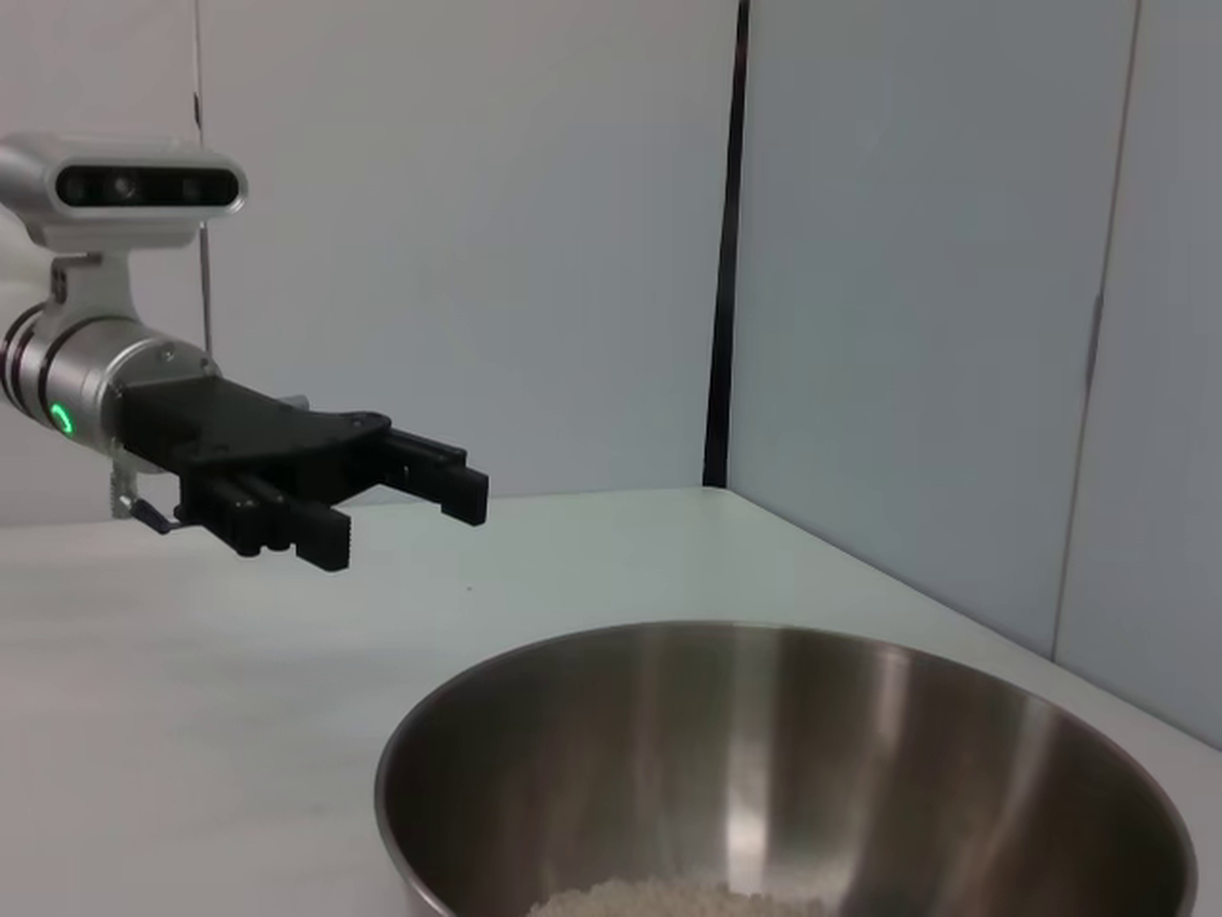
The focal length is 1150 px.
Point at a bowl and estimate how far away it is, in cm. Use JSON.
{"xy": [871, 778], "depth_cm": 41.3}
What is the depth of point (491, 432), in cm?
91.8
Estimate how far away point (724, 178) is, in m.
0.932
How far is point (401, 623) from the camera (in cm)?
66.9
